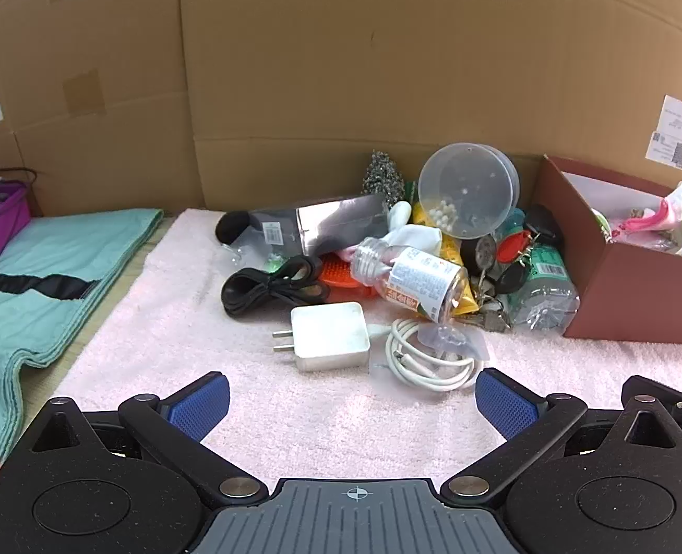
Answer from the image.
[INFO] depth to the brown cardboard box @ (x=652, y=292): 25.5 centimeters
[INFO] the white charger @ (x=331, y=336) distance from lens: 27.6 centimeters
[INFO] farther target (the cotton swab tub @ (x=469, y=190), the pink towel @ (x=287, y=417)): the cotton swab tub
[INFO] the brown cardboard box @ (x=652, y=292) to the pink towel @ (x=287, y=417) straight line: 31.2 centimeters
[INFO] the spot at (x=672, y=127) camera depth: 32.6 centimeters
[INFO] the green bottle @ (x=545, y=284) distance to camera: 27.7 centimeters
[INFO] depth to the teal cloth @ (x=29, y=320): 28.8 centimeters
